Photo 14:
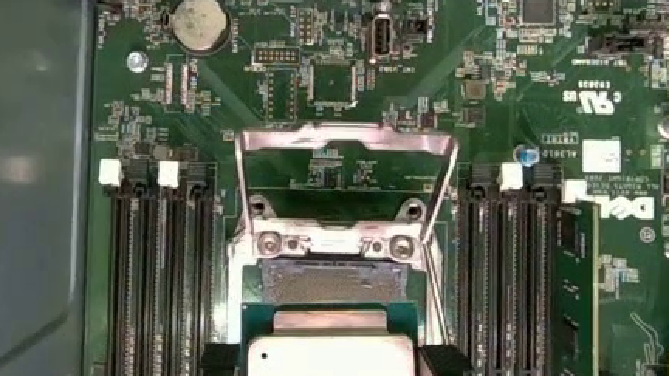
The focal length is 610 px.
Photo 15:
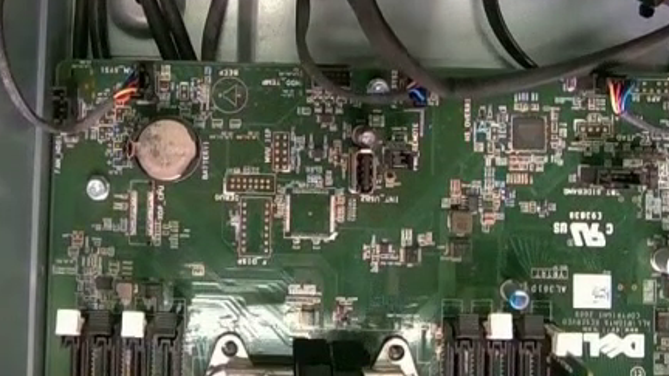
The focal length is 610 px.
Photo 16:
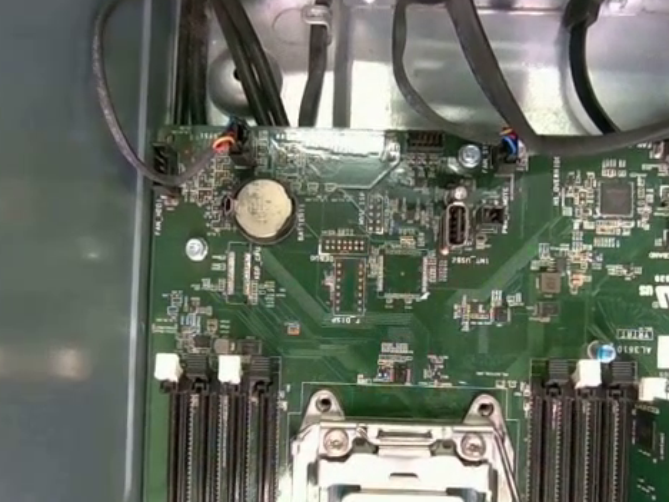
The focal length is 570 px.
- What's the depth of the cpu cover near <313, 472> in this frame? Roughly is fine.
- 19 centimeters.
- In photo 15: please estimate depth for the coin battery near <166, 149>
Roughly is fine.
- 20 centimeters.
